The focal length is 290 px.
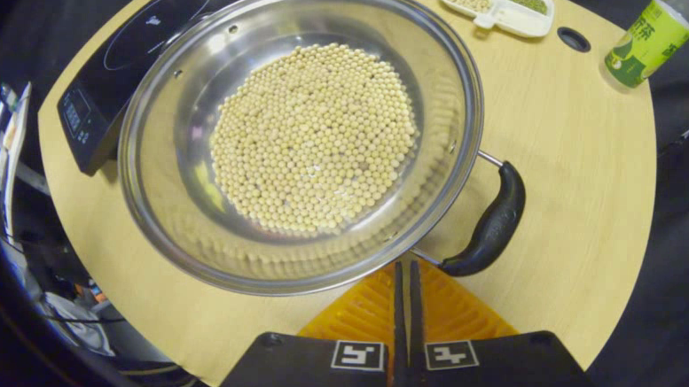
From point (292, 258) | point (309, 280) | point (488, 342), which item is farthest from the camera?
point (292, 258)

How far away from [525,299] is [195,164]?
0.29 meters

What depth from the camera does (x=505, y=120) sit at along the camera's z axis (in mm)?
224

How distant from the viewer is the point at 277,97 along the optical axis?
218 millimetres

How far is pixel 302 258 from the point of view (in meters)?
0.17

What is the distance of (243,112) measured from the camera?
0.22 metres

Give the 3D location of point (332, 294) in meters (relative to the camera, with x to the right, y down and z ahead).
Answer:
(-0.012, 0.084, 0.198)

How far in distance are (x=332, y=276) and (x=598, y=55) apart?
0.44 meters

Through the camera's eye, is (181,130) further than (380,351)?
Yes

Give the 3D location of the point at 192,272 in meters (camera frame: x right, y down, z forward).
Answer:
(-0.085, 0.051, 0.136)

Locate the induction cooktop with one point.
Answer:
[125, 50]

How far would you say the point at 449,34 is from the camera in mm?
142

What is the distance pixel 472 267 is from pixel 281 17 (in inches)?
10.17

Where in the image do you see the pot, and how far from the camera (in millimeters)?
(187, 94), 209 millimeters

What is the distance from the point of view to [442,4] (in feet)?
0.93

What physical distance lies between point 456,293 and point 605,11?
27.39 inches

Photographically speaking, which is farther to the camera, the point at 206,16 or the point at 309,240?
the point at 206,16

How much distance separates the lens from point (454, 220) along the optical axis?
0.669ft

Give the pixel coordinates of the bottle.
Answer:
(644, 42)

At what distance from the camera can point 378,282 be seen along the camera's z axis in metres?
0.13
